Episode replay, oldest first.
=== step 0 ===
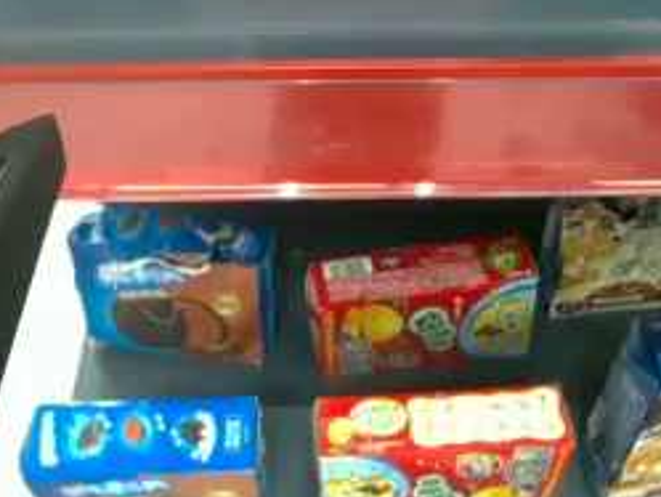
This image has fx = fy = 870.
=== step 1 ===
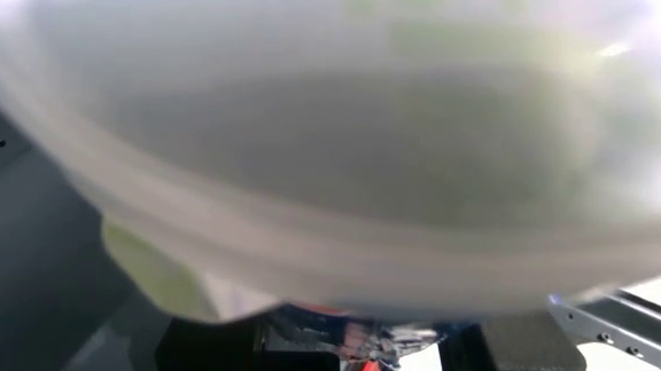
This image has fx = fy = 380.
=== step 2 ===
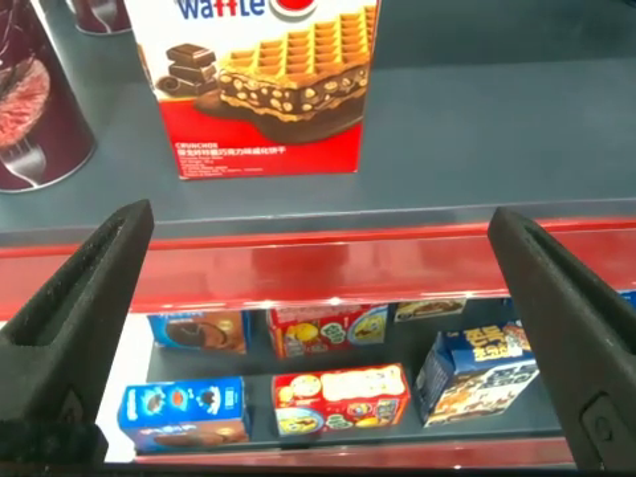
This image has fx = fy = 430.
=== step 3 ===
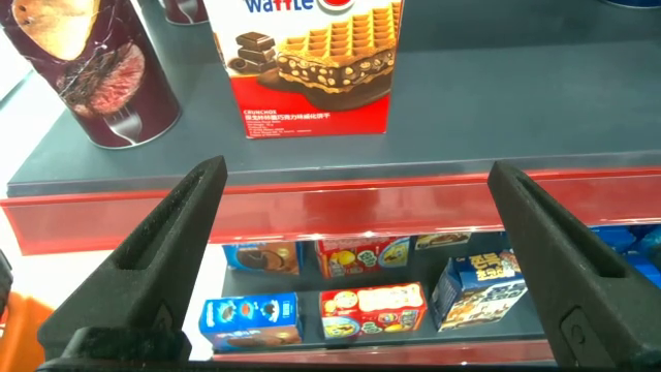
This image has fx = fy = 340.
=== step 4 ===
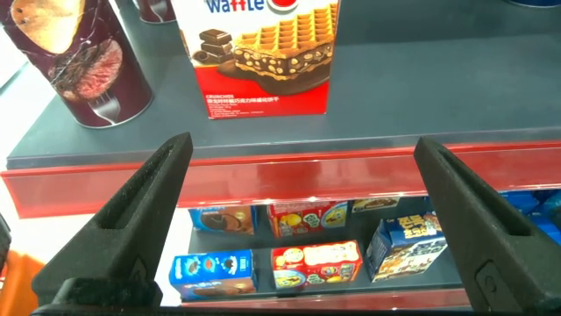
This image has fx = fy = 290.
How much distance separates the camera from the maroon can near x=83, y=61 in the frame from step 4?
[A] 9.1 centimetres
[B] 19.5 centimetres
B
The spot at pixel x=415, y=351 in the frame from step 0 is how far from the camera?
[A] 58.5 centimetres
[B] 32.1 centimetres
A
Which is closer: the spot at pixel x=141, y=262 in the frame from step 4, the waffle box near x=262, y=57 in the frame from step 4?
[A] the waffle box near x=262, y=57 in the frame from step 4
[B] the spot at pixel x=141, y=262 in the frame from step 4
B
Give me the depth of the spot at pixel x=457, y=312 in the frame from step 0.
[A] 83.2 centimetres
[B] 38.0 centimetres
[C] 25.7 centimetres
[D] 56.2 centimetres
D
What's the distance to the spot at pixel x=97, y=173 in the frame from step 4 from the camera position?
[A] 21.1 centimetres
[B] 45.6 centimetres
A
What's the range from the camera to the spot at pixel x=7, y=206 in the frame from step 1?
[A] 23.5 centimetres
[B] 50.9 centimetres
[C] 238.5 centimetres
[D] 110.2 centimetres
A
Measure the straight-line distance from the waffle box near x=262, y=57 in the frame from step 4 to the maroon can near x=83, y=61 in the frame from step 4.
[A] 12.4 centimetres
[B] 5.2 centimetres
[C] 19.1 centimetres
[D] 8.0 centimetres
A
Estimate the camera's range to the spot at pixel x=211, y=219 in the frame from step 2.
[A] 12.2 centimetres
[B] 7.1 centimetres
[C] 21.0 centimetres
C
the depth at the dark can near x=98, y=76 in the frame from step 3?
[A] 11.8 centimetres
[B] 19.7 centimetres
B
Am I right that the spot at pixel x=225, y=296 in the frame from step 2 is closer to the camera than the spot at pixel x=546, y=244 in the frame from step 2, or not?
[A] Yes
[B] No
B
